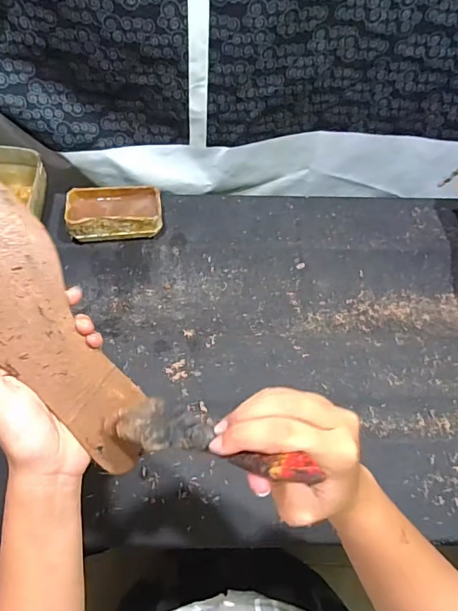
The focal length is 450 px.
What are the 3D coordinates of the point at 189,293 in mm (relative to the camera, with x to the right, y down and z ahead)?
(-56, -17, 612)

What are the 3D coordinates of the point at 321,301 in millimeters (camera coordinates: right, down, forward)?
(126, -6, 623)

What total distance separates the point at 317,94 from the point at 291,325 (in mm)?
432

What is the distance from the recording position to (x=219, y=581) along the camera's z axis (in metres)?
1.14

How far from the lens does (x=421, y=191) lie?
37.39 inches

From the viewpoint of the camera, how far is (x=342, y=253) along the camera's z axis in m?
0.64

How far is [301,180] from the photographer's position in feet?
3.04

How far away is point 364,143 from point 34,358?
781 millimetres

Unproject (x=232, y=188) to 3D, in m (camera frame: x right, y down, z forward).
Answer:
(0.005, -0.232, 0.886)

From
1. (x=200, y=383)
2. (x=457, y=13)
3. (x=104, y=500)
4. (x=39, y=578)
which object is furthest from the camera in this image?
(x=457, y=13)

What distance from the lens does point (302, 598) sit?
1091 mm

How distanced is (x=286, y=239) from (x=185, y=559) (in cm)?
94.0

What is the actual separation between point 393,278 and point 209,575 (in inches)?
36.68

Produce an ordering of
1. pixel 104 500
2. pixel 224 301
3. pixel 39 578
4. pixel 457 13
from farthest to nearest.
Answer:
pixel 457 13
pixel 224 301
pixel 104 500
pixel 39 578

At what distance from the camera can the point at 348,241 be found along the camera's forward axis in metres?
0.65

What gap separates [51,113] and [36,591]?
0.68m

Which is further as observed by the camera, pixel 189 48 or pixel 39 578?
pixel 189 48

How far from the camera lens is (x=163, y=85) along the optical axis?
2.298 feet

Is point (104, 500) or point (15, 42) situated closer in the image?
point (104, 500)

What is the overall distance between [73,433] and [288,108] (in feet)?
2.20

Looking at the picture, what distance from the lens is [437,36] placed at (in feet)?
2.29

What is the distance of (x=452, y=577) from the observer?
1.069ft
